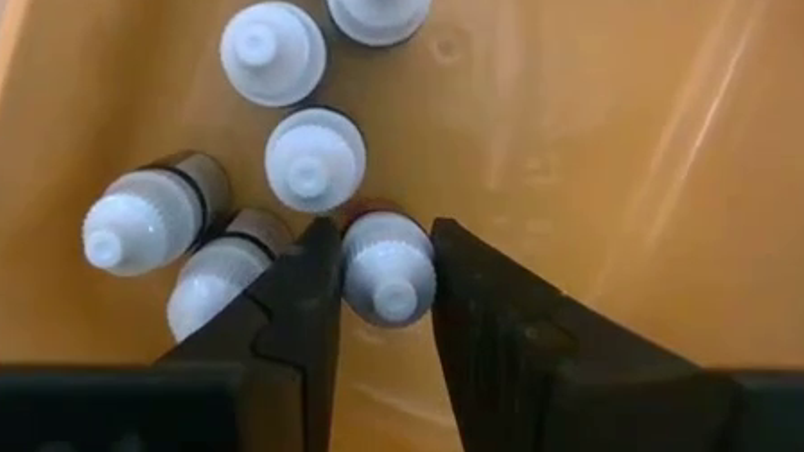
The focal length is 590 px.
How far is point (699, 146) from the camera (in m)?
0.127
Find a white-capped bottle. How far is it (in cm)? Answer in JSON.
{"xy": [160, 207], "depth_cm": 9.9}
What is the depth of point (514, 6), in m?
0.128
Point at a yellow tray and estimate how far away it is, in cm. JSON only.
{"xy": [630, 110], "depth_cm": 12.9}
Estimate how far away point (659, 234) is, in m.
0.130
